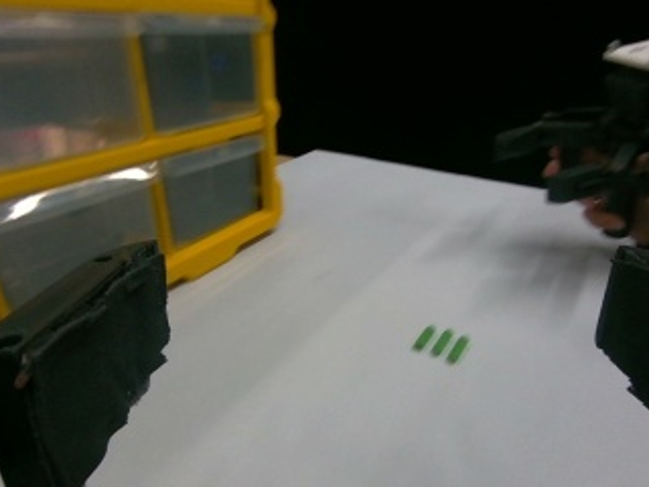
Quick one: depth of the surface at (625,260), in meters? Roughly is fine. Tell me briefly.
The surface at (625,260) sits 0.08 m from the camera.
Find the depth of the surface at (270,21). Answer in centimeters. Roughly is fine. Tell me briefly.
The surface at (270,21) appears at a camera distance of 39 cm.
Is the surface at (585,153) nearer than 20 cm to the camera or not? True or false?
False
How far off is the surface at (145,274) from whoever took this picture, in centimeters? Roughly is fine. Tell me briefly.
In this image, the depth of the surface at (145,274) is roughly 8 cm.
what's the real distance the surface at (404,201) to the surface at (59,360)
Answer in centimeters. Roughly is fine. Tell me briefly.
Measured in 3D, the distance from the surface at (404,201) to the surface at (59,360) is 51 cm.
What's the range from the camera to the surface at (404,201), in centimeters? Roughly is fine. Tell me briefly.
From where the picture was taken, the surface at (404,201) is about 55 cm away.
